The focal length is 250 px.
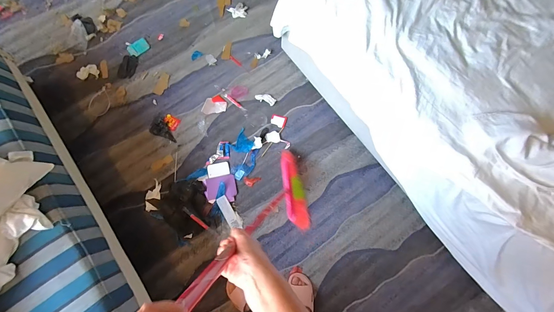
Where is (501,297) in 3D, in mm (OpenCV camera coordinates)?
(815, 515, 914)

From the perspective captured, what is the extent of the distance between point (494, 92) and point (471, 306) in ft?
2.960

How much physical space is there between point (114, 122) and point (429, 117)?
132.6 cm

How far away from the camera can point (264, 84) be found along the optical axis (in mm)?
1295

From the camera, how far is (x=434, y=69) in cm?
78.4

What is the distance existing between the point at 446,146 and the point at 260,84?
86.5cm

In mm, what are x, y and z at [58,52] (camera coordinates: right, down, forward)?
(-1091, -514, 1256)

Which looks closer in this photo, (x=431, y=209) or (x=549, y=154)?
(x=549, y=154)

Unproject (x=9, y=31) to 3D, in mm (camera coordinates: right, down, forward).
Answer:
(-1365, -634, 1285)

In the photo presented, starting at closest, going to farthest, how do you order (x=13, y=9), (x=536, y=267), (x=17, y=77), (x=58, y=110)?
(x=536, y=267), (x=17, y=77), (x=58, y=110), (x=13, y=9)

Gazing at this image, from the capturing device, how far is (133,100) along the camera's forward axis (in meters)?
1.242

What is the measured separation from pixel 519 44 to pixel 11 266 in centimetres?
168.4

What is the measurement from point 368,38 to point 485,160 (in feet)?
1.668

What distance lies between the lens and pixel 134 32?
132.6cm

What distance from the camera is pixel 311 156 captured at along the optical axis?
122.2 centimetres

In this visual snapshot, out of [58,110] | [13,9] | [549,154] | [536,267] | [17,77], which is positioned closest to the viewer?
[549,154]

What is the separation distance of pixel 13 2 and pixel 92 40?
48.0 cm

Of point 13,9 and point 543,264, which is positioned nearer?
point 543,264

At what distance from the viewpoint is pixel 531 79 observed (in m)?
0.784

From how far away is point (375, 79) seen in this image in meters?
0.856

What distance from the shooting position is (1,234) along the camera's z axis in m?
0.720

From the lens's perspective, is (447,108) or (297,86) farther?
(297,86)

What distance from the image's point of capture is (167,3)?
1.381 meters
